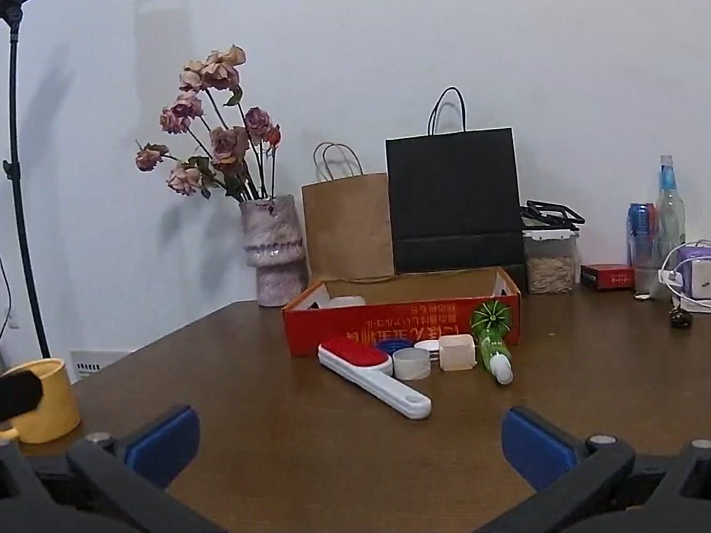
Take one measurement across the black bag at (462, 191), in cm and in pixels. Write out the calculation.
True span ≈ 24.8 cm
Edge pixels: (389, 197), (517, 187)
Apparent span = √((517 - 389)² + (197 - 187)²) = 128 px
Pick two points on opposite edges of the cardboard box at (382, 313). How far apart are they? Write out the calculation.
True span ≈ 32.3 cm
Edge pixels: (283, 320), (520, 304)
Apparent span = √((520 - 283)² + (320 - 304)²) = 238 px
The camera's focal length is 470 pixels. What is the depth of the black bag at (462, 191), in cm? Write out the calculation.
Depth = focal length · true span / apparent span = 470 · 24.8 / 128 = 91.1 cm
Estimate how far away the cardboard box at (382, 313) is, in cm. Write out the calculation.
Depth = focal length · true span / apparent span = 470 · 32.3 / 238 = 63.8 cm
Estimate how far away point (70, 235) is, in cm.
131.0
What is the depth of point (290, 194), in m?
1.06
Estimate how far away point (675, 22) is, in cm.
70.4
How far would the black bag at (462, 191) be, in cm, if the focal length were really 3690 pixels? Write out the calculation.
Depth = focal length · true span / apparent span = 3690 · 24.8 / 128 = 714.9 cm
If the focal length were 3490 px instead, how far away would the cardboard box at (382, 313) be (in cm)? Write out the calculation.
Depth = focal length · true span / apparent span = 3490 · 32.3 / 238 = 473.6 cm
